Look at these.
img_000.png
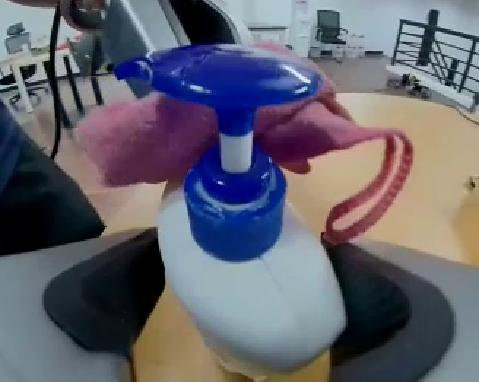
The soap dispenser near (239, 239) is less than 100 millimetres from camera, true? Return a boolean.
True
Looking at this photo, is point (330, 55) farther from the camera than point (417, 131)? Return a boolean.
True
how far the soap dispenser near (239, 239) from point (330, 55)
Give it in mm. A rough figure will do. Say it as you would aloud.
Four thousand five hundred ninety-two millimetres
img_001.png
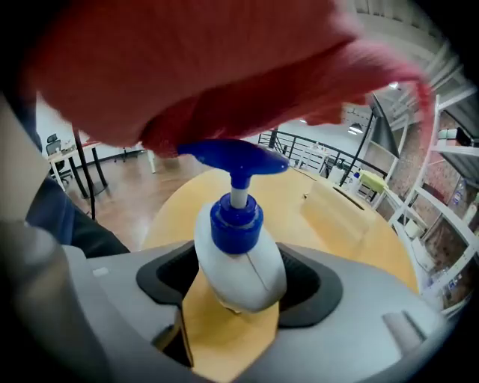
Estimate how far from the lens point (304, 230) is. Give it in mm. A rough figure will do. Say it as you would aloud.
Two hundred sixty-four millimetres
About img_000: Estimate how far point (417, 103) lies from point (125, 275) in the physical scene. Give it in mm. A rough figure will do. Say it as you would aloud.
Seven hundred eighteen millimetres
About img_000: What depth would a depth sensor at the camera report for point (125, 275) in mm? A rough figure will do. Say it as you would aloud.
Seventy-one millimetres
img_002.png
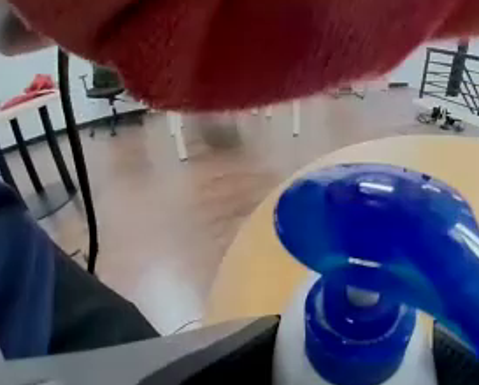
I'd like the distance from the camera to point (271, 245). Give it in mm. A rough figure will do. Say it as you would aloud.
Three hundred thirty-five millimetres
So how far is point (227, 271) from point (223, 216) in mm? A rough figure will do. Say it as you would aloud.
One thousand four hundred forty millimetres
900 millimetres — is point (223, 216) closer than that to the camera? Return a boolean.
False
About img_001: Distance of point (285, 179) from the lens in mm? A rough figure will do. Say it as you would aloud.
Five hundred thirty-eight millimetres
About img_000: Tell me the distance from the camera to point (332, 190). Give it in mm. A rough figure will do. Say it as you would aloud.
Two hundred eighty-four millimetres
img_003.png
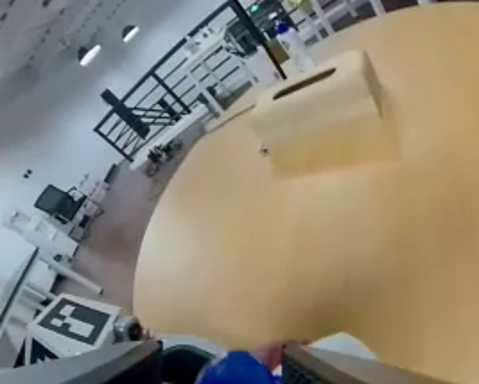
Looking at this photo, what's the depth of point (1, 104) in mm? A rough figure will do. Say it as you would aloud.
Three thousand five hundred sixteen millimetres
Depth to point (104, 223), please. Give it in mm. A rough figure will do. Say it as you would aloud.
Three thousand four hundred ninety-nine millimetres
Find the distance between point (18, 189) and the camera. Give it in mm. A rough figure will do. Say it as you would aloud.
Three thousand three hundred ninety-six millimetres
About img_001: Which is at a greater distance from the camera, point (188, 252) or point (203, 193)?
Point (203, 193)
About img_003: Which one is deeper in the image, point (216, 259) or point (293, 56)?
Point (293, 56)
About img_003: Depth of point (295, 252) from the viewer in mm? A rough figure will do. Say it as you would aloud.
Three hundred sixty-seven millimetres
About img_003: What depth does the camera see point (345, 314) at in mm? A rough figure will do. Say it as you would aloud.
Two hundred sixty-five millimetres
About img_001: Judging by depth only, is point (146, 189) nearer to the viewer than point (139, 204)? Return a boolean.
False
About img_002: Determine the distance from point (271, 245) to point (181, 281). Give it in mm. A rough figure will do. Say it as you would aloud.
One thousand one hundred fifty-seven millimetres
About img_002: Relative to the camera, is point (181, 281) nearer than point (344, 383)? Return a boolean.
False
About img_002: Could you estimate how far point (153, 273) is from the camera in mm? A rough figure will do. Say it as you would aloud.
One thousand four hundred sixty-five millimetres
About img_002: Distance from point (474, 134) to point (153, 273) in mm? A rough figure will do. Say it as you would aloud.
Three thousand four hundred millimetres
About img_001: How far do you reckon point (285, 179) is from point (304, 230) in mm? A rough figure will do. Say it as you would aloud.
Three hundred twenty millimetres
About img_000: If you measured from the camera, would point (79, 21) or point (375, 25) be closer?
Point (79, 21)
